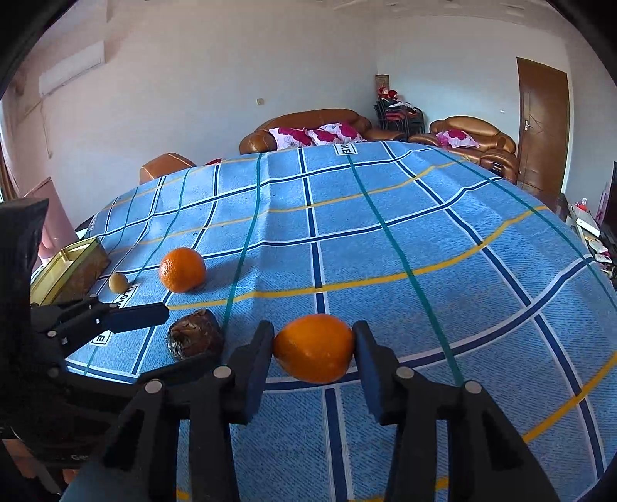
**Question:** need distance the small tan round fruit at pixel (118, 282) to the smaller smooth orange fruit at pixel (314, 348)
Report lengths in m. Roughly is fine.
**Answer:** It's about 0.27 m.

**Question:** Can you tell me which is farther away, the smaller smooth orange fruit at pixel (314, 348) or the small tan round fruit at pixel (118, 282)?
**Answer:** I think the small tan round fruit.

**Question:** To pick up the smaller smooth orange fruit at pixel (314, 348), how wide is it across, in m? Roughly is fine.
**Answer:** Somewhere near 0.04 m.

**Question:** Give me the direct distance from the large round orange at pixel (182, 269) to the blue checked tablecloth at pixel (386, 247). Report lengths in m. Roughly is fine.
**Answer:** Just about 0.19 m.

